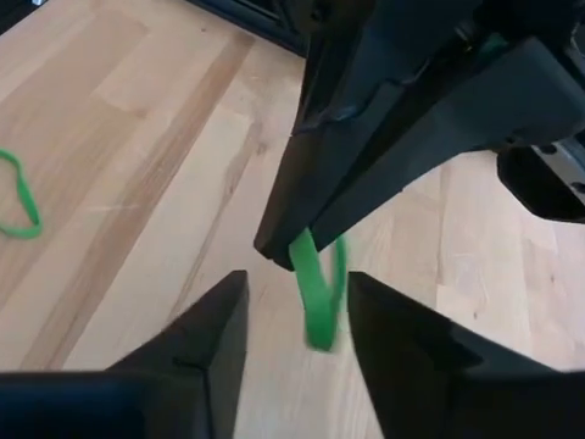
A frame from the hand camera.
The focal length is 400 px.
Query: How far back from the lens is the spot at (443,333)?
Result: 2.9 in
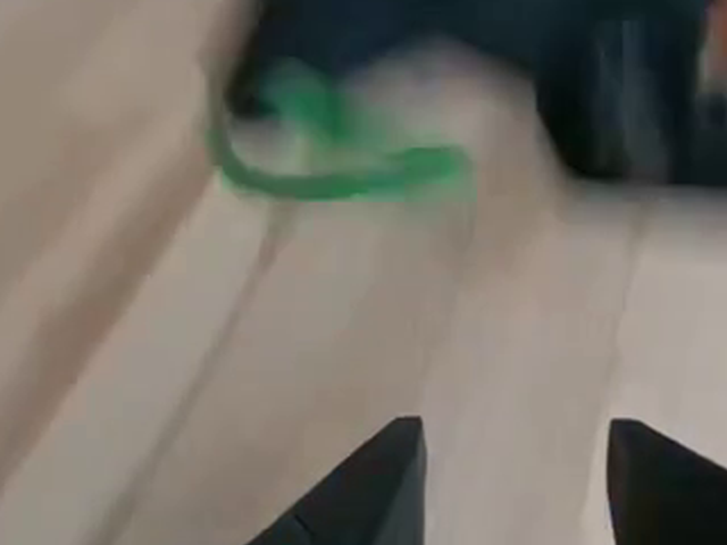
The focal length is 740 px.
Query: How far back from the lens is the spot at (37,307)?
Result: 13.4 in
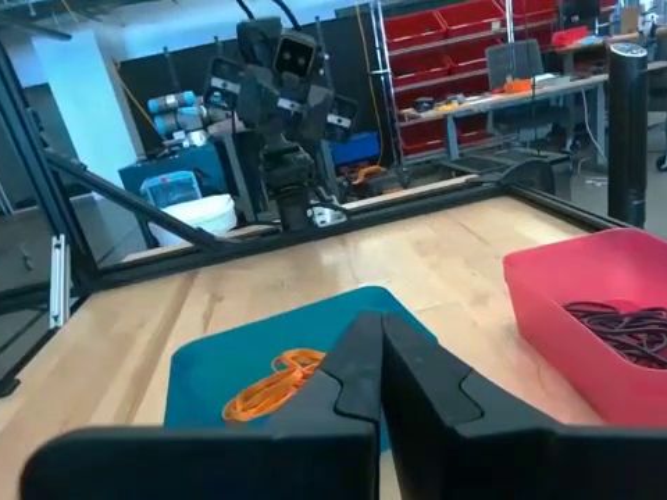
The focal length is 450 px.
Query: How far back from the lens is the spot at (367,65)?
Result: 139.7 in
